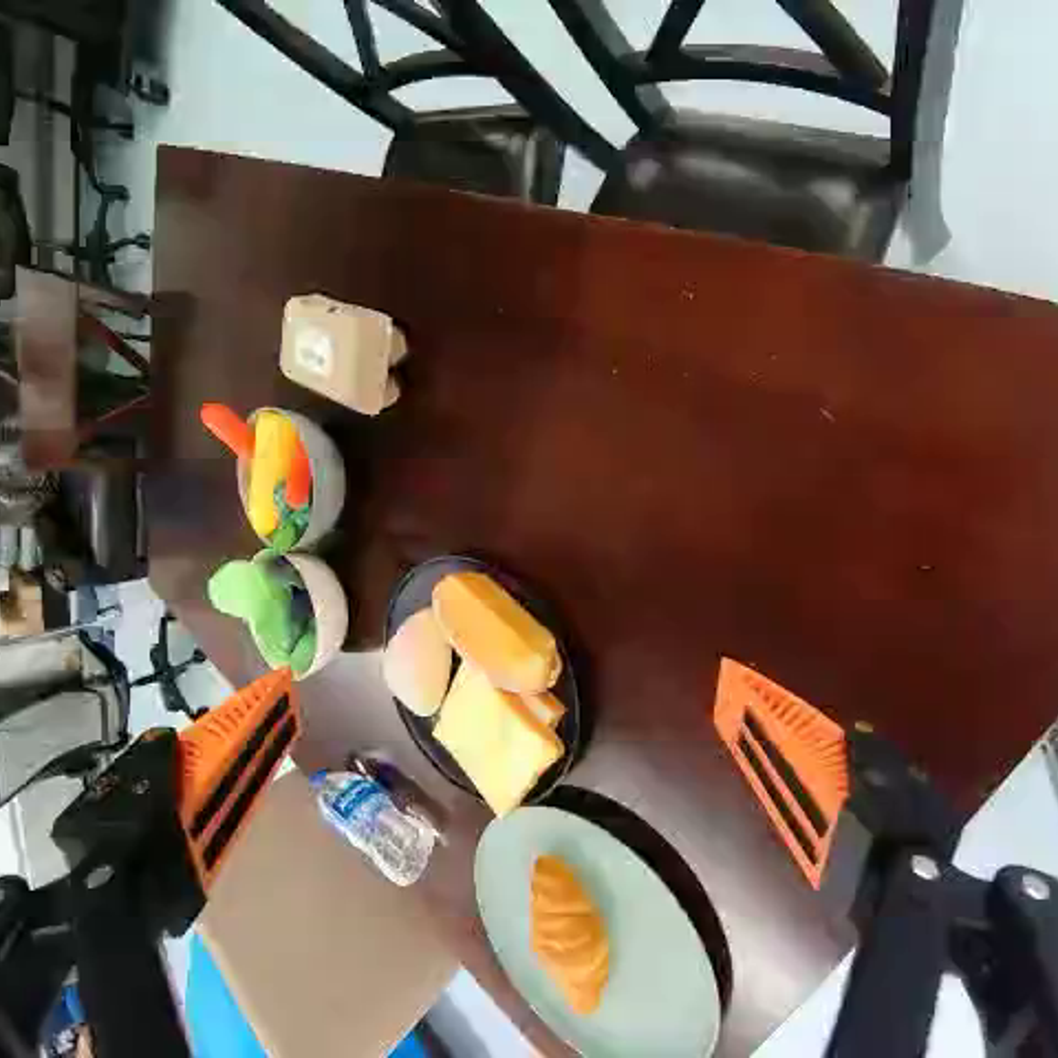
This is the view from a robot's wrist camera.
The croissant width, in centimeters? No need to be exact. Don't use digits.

seven centimetres

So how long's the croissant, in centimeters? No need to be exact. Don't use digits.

twelve centimetres

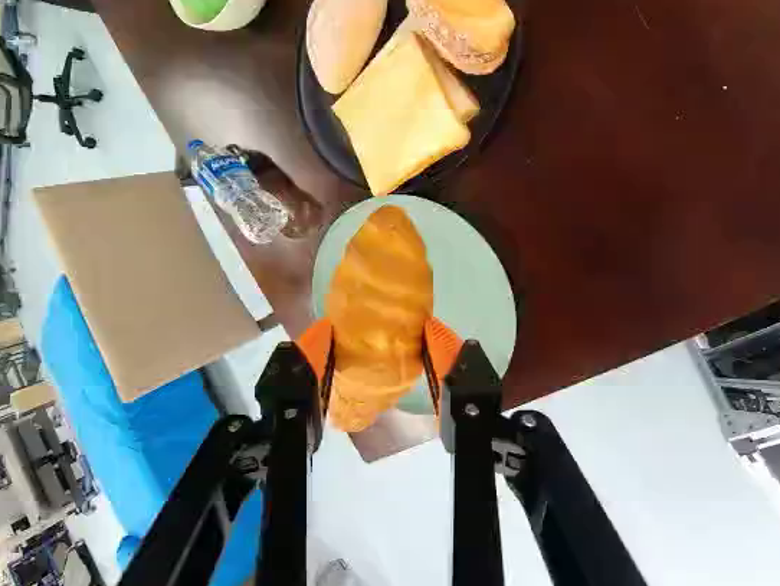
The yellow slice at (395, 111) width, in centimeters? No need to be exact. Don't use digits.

ten centimetres

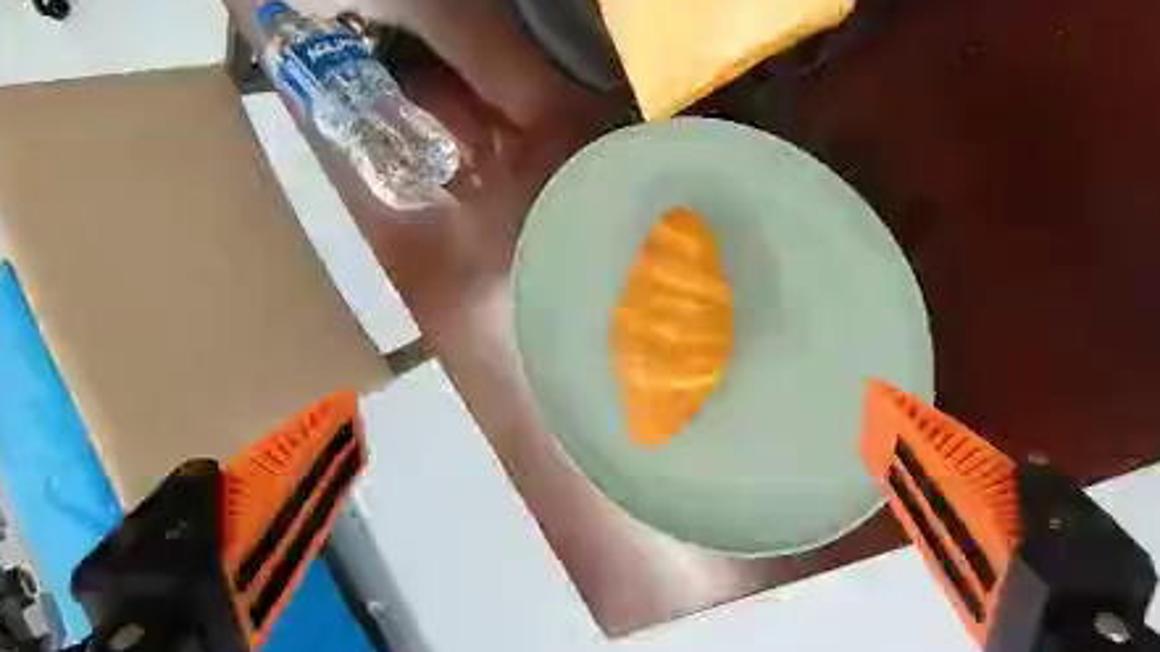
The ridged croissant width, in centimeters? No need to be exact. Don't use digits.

seven centimetres

